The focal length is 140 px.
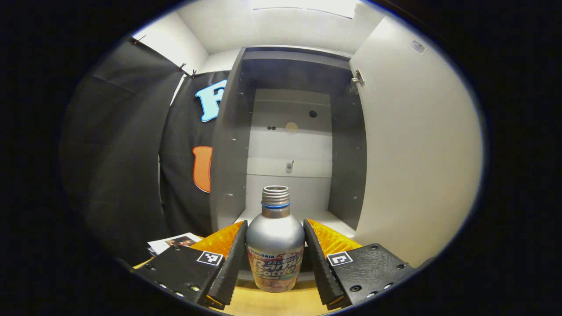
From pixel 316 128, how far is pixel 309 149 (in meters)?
0.11

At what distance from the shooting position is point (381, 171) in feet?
0.79

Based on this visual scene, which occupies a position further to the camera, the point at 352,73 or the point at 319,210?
the point at 319,210

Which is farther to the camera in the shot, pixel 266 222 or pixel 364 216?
pixel 364 216

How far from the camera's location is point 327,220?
1.394 feet

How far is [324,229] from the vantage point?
107 mm

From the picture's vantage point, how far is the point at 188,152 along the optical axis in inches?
28.80

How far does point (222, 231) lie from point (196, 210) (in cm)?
78.6

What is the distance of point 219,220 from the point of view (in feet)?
0.86

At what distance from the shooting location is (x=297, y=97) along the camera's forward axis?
0.59 m

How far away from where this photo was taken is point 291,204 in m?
0.53

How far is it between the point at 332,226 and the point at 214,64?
142.8 cm

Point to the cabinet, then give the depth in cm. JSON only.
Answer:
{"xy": [290, 144], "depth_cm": 55.8}

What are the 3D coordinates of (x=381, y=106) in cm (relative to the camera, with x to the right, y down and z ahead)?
(23.0, -13.4, 23.4)

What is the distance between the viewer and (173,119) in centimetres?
74.4

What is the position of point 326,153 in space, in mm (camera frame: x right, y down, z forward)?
(192, -26, 558)

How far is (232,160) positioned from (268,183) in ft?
0.72

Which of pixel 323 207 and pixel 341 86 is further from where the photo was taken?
pixel 323 207

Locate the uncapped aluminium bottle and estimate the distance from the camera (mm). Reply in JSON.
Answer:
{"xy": [275, 245], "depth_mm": 88}
